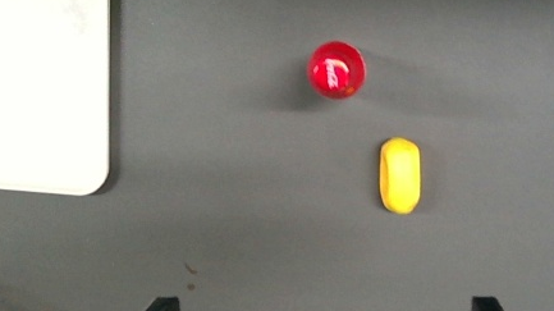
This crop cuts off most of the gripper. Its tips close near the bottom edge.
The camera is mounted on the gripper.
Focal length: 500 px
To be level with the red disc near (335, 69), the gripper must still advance 0.219 m.
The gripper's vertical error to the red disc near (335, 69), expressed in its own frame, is 0.076 m up.
